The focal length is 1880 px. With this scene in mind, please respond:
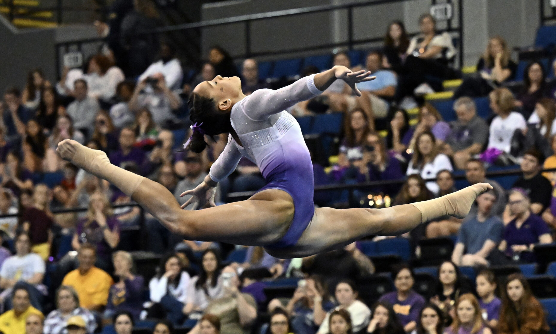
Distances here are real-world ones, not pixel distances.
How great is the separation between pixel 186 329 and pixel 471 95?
478 cm

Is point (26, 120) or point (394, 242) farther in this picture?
point (26, 120)

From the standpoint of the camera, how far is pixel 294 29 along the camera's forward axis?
2741 centimetres

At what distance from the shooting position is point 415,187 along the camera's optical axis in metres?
15.8

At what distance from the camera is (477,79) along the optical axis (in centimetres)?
1914

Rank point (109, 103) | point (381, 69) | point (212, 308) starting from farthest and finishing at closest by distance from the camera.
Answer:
point (109, 103)
point (381, 69)
point (212, 308)

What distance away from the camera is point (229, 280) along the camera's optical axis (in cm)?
1592

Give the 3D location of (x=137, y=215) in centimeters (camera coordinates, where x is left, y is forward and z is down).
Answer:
(145, 1942, 50)

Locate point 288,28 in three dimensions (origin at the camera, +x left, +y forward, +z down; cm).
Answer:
(-15, 2752, -202)

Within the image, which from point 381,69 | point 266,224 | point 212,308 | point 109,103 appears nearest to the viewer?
point 266,224

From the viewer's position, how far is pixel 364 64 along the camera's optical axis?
70.0ft

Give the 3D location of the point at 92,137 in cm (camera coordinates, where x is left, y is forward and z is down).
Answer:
(225, 2275, -35)

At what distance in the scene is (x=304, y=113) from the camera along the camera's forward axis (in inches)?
813

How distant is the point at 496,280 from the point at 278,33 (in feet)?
45.7

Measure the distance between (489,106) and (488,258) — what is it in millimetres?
3747

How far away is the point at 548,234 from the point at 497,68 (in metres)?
4.31

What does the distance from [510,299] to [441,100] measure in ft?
21.0

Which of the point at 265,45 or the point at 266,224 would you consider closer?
the point at 266,224

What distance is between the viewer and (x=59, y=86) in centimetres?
2577

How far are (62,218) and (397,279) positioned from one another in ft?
23.0

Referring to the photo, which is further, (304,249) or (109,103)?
(109,103)

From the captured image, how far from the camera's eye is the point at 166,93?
22.5 m

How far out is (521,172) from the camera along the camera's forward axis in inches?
599
